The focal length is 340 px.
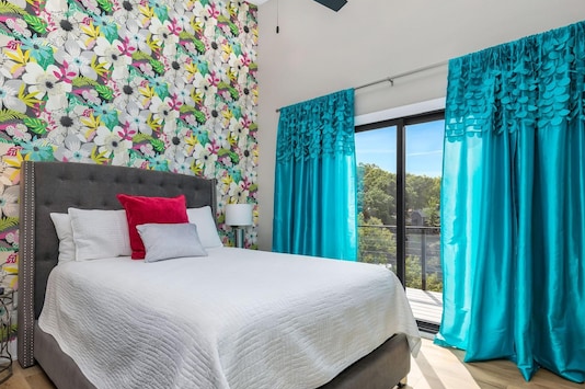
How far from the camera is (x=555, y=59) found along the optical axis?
2.25 meters

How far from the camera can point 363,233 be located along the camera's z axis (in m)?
3.43

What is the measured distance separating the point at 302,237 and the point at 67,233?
2100 millimetres

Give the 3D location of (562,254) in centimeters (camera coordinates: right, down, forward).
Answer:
(166, 37, 217)

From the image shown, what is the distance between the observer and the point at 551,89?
88.5 inches

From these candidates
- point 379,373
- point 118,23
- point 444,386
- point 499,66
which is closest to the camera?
point 379,373

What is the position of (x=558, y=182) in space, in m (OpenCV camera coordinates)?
(1.63, -0.07, 2.19)

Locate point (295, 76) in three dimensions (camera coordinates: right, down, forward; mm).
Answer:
(21, -1302, 3784)

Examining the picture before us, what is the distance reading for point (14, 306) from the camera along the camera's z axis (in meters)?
2.28

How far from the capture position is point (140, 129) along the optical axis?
10.0 feet

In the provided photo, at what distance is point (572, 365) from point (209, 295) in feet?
7.47

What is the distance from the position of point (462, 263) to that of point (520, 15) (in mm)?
1746

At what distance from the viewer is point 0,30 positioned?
7.52ft

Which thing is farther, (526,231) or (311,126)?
(311,126)

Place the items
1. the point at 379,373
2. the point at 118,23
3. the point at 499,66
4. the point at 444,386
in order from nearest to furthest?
1. the point at 379,373
2. the point at 444,386
3. the point at 499,66
4. the point at 118,23

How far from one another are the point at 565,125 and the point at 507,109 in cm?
34

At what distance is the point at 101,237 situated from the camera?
2.27 meters

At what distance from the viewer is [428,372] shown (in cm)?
219

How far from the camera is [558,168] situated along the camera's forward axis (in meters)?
2.20

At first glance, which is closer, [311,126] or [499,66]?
[499,66]

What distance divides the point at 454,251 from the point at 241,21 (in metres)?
3.41

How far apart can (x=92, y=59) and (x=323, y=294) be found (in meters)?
2.71

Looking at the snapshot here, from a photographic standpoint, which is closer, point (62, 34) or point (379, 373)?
point (379, 373)
